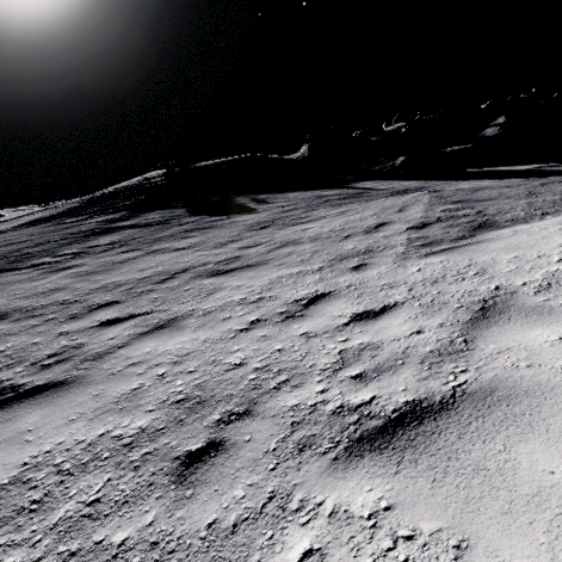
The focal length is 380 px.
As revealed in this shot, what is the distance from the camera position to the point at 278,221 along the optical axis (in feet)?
39.8

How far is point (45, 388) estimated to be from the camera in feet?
14.3

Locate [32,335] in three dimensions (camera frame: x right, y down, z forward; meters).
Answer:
(-3.82, 0.85, 6.13)

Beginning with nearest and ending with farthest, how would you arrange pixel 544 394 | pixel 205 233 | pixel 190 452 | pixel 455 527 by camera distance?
pixel 455 527, pixel 544 394, pixel 190 452, pixel 205 233

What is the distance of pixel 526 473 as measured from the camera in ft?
5.55

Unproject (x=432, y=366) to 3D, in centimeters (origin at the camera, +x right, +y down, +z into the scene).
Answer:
(114, 64, 282)

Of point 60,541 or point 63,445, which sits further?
point 63,445

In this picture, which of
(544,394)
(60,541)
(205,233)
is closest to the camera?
(544,394)

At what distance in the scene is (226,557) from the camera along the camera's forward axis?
6.22 feet

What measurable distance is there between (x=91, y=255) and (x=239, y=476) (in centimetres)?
1089

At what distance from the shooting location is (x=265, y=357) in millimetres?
3782

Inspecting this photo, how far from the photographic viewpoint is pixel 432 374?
2707 mm

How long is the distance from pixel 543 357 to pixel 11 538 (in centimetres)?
349

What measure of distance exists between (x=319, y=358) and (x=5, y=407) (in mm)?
3327

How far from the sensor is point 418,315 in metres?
3.77

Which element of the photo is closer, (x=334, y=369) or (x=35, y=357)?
(x=334, y=369)

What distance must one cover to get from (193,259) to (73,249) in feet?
19.3

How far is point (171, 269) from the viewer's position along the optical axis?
875 centimetres

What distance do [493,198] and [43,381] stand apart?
9496 mm

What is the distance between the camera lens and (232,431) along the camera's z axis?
2.80 m

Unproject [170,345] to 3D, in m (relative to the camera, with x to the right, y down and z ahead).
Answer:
(-1.33, 0.78, 4.70)

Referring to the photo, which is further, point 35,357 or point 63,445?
point 35,357

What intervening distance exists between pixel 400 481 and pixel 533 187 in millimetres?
10023
